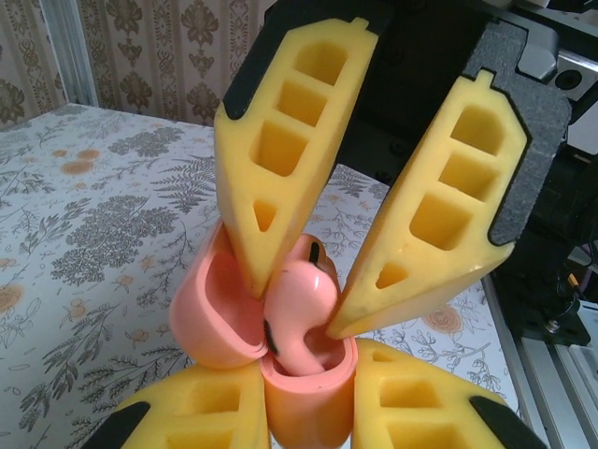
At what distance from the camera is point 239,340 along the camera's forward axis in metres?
0.071

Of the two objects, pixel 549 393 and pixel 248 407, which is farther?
pixel 549 393

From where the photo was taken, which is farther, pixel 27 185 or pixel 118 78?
pixel 118 78

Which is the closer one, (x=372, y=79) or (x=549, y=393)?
(x=372, y=79)

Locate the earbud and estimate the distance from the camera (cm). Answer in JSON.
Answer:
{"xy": [299, 304], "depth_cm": 7.4}

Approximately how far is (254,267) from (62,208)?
17.40 inches

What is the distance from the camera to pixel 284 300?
75mm

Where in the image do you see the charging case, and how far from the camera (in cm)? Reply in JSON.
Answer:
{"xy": [308, 402], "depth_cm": 7.3}

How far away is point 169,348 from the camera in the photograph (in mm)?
290

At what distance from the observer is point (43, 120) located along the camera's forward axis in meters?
0.612

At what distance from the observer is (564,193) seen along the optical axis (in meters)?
0.315

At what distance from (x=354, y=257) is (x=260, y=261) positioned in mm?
341

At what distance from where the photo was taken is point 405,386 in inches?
2.81

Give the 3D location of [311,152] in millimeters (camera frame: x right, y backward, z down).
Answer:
(2, -77, -15)

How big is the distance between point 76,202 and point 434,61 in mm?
452

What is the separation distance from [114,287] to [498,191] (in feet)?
1.122

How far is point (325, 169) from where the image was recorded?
0.285ft

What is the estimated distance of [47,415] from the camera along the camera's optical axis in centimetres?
23.9

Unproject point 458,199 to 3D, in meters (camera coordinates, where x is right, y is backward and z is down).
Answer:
(0.032, -0.075, -0.005)
